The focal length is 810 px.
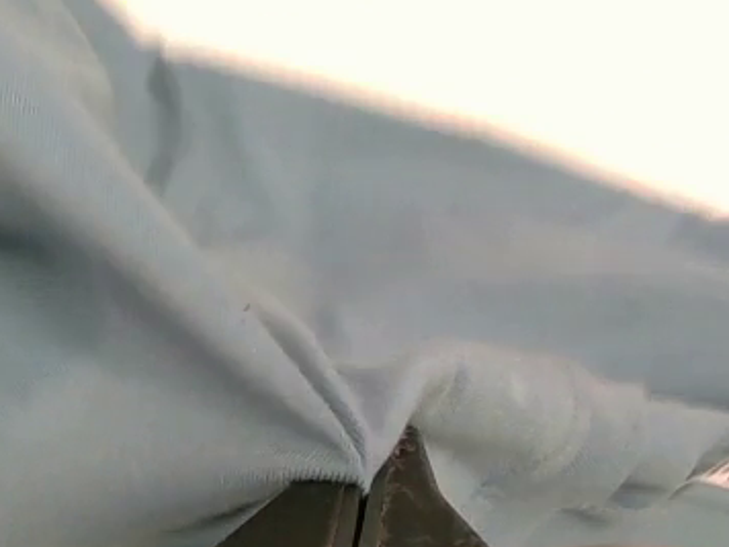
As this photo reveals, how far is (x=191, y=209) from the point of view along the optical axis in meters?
0.336

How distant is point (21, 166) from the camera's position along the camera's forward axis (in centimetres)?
22.8

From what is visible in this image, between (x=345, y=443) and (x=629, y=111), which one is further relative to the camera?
(x=629, y=111)

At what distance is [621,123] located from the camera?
467 millimetres

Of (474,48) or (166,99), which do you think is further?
(474,48)

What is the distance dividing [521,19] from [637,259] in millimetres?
149

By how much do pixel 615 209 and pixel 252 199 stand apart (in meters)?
0.205

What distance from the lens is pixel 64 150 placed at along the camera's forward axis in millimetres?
229

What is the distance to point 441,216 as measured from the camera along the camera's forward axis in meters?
0.386

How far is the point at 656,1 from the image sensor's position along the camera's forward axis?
49.5 centimetres

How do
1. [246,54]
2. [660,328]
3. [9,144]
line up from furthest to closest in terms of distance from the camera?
[246,54], [660,328], [9,144]

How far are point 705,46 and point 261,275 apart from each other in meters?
0.342

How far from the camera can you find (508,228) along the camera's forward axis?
1.300ft

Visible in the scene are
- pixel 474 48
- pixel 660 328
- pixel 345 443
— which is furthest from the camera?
pixel 474 48

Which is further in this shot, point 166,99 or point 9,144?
point 166,99

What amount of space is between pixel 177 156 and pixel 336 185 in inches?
2.83

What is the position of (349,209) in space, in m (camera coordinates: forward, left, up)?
(0.368, 0.006, 0.028)

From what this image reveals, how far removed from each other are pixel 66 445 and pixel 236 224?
0.445 ft

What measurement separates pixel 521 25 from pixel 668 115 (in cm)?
11.0

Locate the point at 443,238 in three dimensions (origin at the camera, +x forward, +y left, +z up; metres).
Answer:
(0.375, -0.037, 0.016)

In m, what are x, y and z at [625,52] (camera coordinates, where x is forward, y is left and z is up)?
(0.477, -0.154, 0.129)

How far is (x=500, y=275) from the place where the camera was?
360 millimetres

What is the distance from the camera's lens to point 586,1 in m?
0.470
